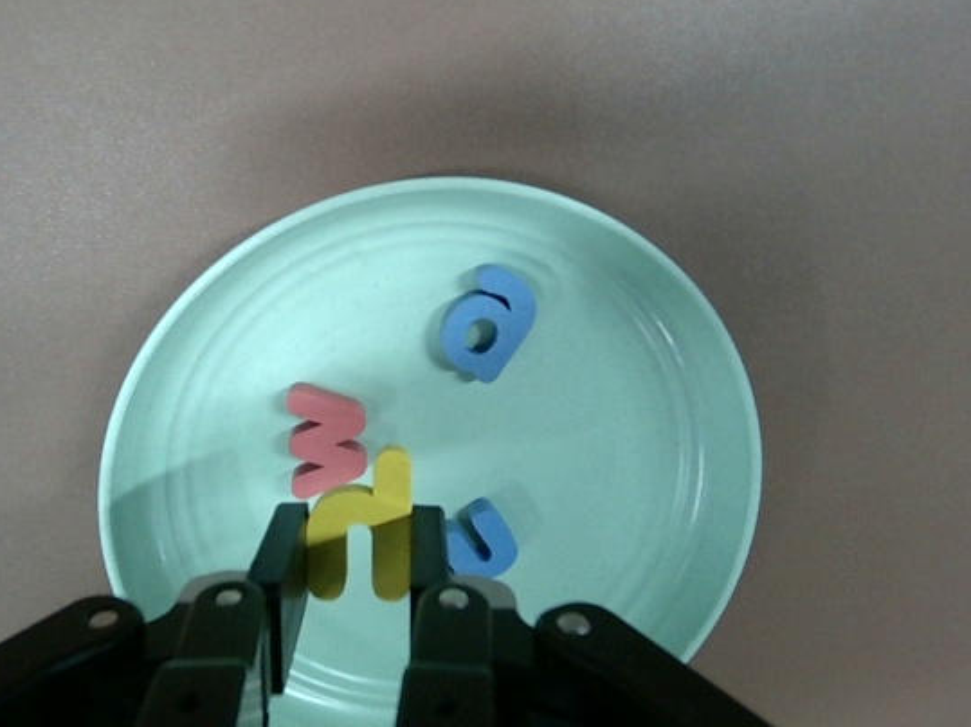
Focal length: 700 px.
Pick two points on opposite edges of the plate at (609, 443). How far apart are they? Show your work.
True size ≈ 18.6 cm
Edge pixels: (126, 382), (758, 432)
Size in pixels = √((758 - 126)² + (432 - 382)²) = 634 px
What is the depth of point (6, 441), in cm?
21.9
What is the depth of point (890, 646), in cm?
26.9
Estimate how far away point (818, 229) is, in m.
0.231
